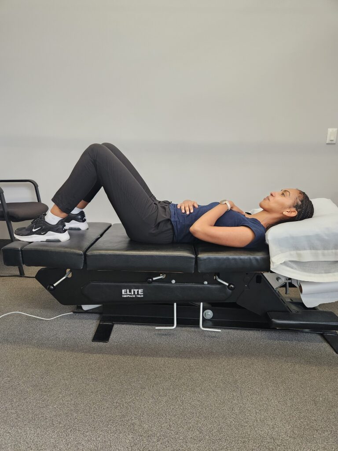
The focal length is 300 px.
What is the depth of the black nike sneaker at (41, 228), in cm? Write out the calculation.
Edges: (13, 233), (68, 232)
Actual span across the view ≈ 27.3 cm
Span in pixels = √((68 − 13)² + (233 − 232)²) = 55 px
Depth = focal length × actual span / span in pixels = 300 × 27.3 / 55 = 148.9 cm
